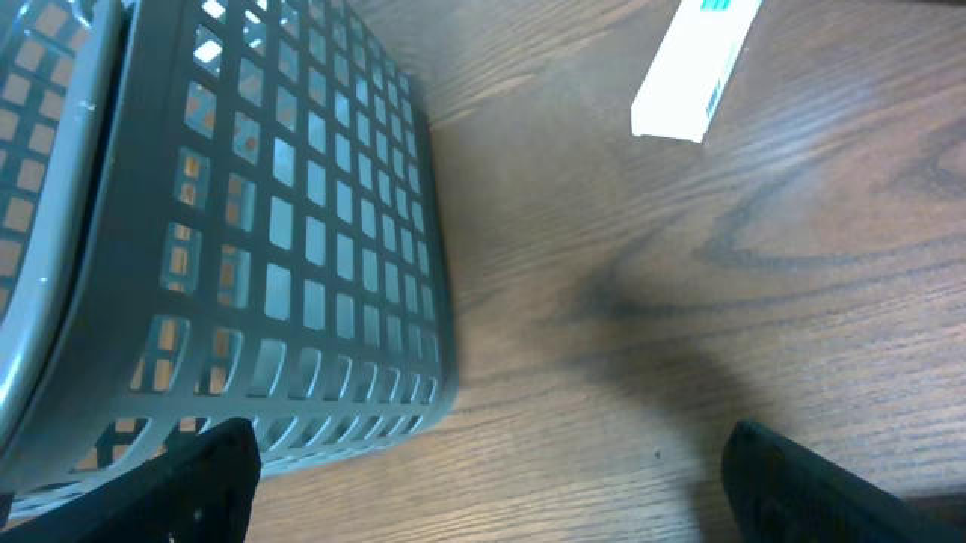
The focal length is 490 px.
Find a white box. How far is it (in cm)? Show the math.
Position in the image: (695, 68)
Endpoints: (658, 50), (727, 80)
Span in the image = sqrt((727 - 658)^2 + (80 - 50)^2) = 75 px
True span: about 5.3 cm
Distance = focal length * true span / span in the image = 490 * 5.3 / 75 = 34.6 cm
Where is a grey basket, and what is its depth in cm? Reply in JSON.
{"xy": [273, 225], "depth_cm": 22.2}
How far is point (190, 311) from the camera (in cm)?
17.1
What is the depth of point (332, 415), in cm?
24.1
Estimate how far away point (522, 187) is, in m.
0.396
